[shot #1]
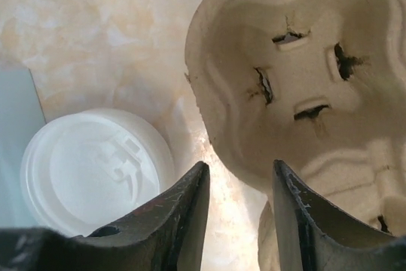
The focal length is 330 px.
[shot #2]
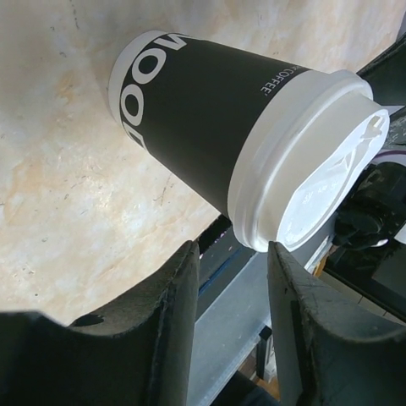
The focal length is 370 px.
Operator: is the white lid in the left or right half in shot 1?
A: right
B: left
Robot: B: left
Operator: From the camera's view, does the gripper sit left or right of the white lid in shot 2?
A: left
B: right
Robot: A: left
